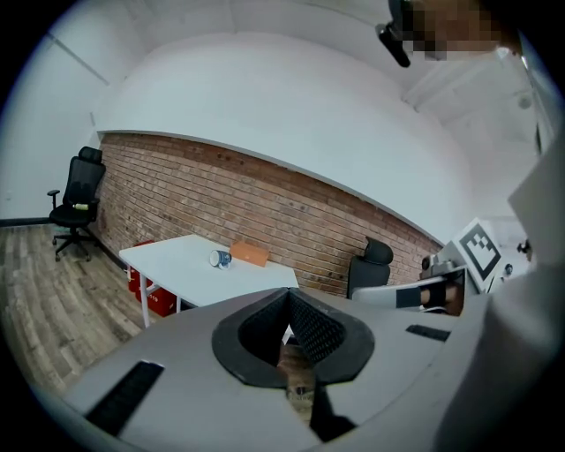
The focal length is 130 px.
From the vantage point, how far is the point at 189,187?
0.872m

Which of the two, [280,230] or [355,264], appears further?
[280,230]

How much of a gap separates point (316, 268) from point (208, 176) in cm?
106.1

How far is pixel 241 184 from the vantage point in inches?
35.40

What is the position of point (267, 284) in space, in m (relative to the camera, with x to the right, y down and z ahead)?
(-0.078, 0.291, 0.608)

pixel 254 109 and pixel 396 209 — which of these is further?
pixel 396 209

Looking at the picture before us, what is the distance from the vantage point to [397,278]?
102.4 centimetres

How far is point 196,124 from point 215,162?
1.052ft

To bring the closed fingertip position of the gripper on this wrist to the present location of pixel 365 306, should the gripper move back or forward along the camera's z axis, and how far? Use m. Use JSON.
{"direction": "back", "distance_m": 0.043}

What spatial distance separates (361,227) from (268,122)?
40.26 inches

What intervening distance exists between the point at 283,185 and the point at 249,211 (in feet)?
0.990

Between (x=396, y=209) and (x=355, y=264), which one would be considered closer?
(x=355, y=264)

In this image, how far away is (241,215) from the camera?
909 mm

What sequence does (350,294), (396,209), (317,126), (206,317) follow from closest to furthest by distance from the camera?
(206,317)
(350,294)
(317,126)
(396,209)

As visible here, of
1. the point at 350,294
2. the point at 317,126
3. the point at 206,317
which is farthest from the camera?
the point at 317,126

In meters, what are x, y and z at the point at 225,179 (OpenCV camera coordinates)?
(-0.422, -0.325, 0.890)

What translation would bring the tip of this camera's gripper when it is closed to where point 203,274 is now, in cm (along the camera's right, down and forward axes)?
(-34.2, 15.6, 37.4)

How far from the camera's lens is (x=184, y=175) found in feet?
2.832

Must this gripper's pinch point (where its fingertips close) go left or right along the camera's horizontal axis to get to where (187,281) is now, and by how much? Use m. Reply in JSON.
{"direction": "left", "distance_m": 0.359}

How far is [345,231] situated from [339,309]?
3.266ft

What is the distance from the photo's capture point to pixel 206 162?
872 millimetres

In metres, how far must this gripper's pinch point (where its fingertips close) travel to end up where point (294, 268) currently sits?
0.883

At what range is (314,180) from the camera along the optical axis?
93.1 centimetres

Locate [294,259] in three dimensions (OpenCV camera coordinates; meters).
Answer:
(0.074, 0.251, 0.944)

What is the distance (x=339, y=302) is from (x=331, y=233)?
930mm

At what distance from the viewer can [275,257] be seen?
93.5cm

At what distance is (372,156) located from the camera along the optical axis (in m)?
0.802
